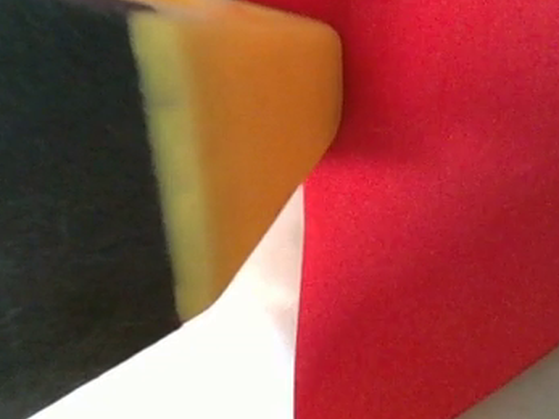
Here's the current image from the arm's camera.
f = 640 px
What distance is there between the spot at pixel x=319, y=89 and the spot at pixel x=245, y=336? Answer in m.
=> roughly 0.053 meters
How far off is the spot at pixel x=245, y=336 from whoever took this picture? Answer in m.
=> roughly 0.118 meters
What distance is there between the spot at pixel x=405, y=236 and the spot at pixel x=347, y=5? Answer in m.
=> roughly 0.032 meters
